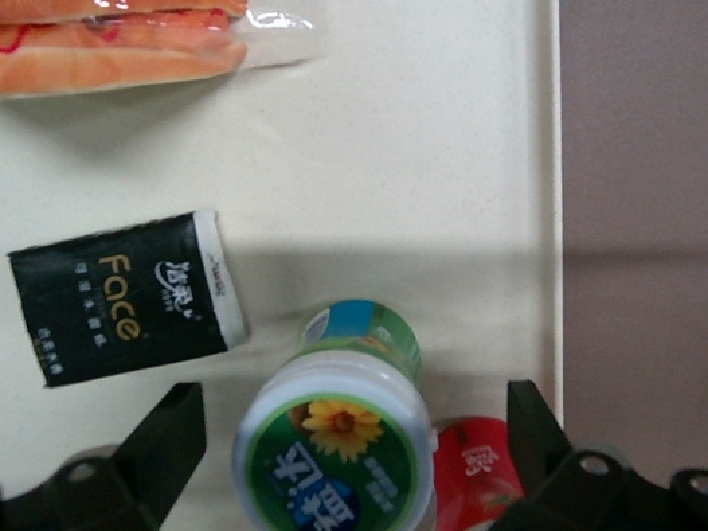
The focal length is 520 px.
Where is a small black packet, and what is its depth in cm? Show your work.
Pixel: (140, 296)
Endpoints: (114, 231), (144, 367)
Size in the image = sqrt((144 - 114)^2 + (367 - 231)^2) = 139 px
True size ≈ 5.3 cm
Distance from the camera = focal length * true size / size in the image = 520 * 5.3 / 139 = 19.8 cm
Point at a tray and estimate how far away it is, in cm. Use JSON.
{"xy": [384, 168], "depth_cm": 21.2}
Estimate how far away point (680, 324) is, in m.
0.217
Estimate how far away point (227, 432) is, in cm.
22.4
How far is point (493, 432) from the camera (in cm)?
21.1
